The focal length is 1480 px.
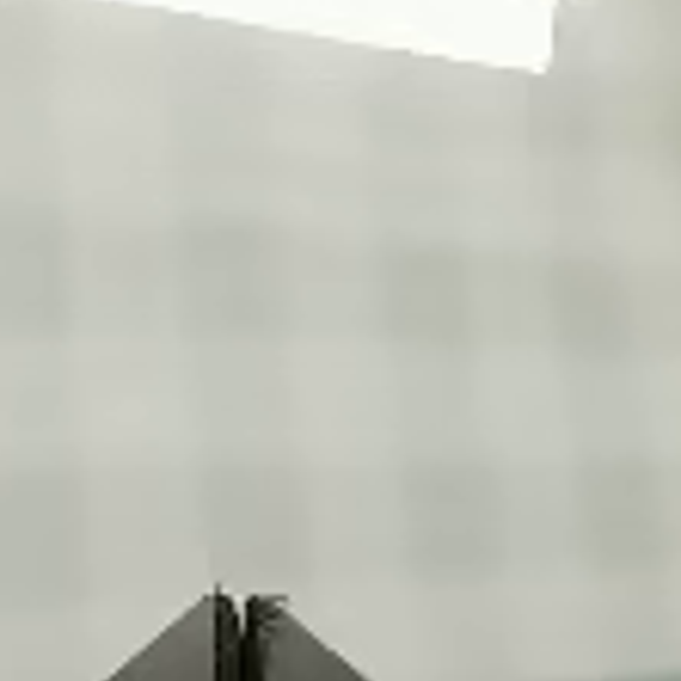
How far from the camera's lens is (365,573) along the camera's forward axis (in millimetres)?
490

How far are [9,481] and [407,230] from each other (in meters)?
0.183

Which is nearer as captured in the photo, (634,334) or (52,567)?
(52,567)

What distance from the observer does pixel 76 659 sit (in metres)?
0.429

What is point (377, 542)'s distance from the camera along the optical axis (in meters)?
0.496

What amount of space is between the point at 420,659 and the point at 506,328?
0.435ft

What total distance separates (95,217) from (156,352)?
1.87 inches

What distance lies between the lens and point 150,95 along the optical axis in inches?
19.51

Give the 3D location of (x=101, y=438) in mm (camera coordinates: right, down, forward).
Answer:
(-74, 30, 454)

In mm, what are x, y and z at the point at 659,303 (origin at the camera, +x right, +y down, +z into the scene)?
(128, -15, 602)

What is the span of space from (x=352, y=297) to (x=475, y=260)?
60mm

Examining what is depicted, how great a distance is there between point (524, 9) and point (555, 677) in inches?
10.47

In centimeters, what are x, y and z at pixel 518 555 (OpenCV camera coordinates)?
(6.3, 7.7, 52.7)

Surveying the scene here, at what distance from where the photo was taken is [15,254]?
454mm

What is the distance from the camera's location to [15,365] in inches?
17.52

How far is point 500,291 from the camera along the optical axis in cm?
55.8

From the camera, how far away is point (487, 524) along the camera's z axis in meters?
0.523

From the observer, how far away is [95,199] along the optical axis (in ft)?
1.557

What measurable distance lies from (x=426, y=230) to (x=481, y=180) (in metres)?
0.036

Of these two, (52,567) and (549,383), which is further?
(549,383)
